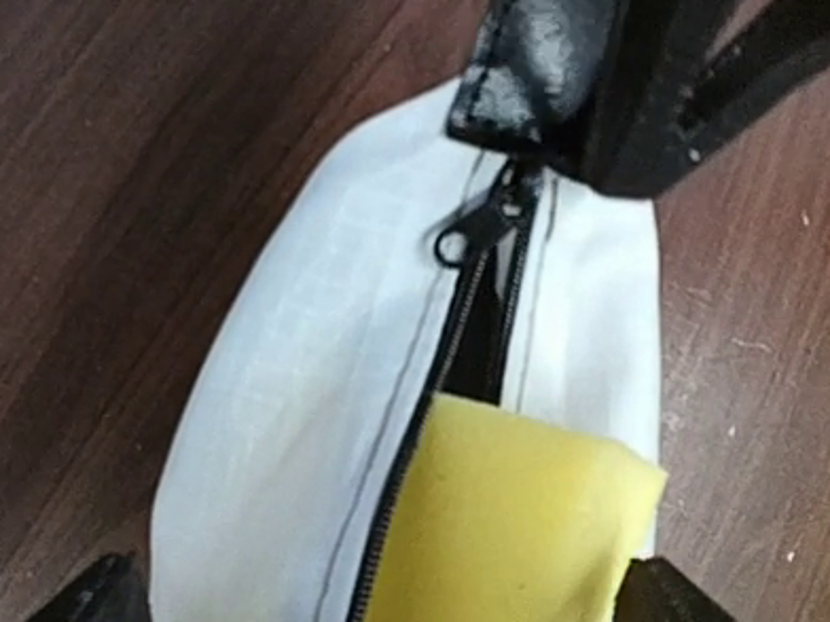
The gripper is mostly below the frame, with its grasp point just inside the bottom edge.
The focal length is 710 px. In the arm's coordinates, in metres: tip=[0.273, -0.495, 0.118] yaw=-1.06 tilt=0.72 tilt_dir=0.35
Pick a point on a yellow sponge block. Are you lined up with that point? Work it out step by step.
Yellow sponge block: pixel (519, 523)
Where the gripper would land if it went straight down: (384, 601)
Gap right in the picture ≈ 0.018 m
Gap up in the picture ≈ 0.012 m
Picture right, in the arm's axes = (cos(yaw), sin(yaw)) = (cos(-1.06), sin(-1.06)) = (0.489, -0.872)
Picture up, in the arm's axes = (-sin(yaw), cos(yaw)) = (0.872, 0.489)
Move = gap right * picture right + gap up * picture up = 0.018 * (0.489, -0.872) + 0.012 * (0.872, 0.489) = (0.019, -0.010) m
Goal = tip + move = (0.273, -0.495) + (0.019, -0.010) = (0.292, -0.505) m
Distance to move = sqrt(0.019^2 + (-0.010)^2) = 0.021 m
Lined up (within 0.02 m)? 0.021 >= 0.02, so no
